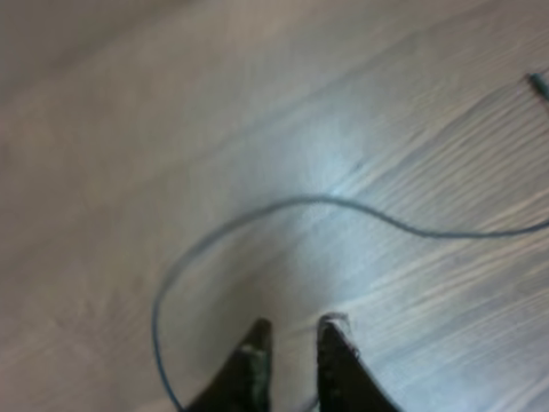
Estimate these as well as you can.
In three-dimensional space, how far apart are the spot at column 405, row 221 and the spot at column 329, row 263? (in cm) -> 9.2 centimetres
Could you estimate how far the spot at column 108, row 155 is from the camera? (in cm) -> 41.8 centimetres from the camera.
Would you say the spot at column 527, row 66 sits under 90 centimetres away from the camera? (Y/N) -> Y
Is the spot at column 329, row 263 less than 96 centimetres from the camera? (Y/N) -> Y
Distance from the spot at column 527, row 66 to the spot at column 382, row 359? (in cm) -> Estimated: 35.6 centimetres.
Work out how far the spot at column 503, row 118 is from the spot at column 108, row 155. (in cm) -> Approximately 43.4 centimetres.
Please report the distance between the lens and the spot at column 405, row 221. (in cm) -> That's 38.7 centimetres.
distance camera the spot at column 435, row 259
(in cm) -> 38.2 centimetres.
